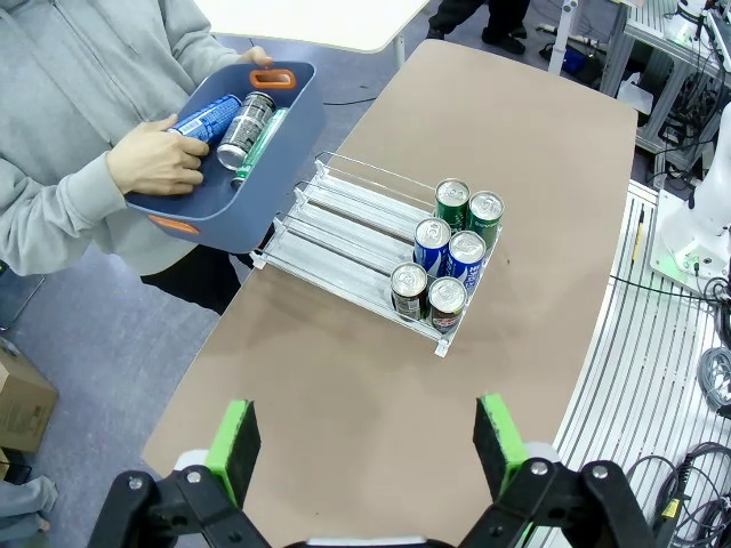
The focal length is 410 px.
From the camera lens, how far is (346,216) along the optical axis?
29.96 inches

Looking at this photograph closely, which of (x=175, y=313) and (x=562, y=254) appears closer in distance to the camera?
(x=562, y=254)

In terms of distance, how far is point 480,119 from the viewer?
32.71 inches

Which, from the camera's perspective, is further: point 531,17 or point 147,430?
point 531,17

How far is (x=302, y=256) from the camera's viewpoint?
0.730 m

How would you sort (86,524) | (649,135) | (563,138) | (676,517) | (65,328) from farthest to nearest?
(65,328) > (649,135) > (86,524) > (563,138) > (676,517)

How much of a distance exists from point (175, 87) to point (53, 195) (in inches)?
11.08

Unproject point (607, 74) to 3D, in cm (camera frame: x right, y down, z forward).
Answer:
(116.2, -98.2, 158.0)

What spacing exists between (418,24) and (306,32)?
5.827 ft

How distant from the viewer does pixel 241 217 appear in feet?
1.515

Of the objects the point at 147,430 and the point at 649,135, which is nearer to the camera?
the point at 147,430

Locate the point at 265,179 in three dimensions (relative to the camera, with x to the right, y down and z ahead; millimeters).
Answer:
(-124, -120, 485)

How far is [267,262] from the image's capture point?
73.4cm

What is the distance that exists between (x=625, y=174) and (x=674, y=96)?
1.148m

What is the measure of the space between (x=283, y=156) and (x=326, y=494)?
493mm

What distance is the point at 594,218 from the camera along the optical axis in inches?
27.78

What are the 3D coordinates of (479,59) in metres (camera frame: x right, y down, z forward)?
(0.285, -0.554, 0.920)

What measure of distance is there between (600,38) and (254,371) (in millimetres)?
3070

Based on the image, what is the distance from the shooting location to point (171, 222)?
46.4 centimetres

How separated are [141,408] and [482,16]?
310.5 cm

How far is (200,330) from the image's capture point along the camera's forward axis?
1660mm

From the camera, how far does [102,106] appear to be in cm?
47.2

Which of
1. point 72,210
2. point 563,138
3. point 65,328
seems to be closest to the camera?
point 72,210
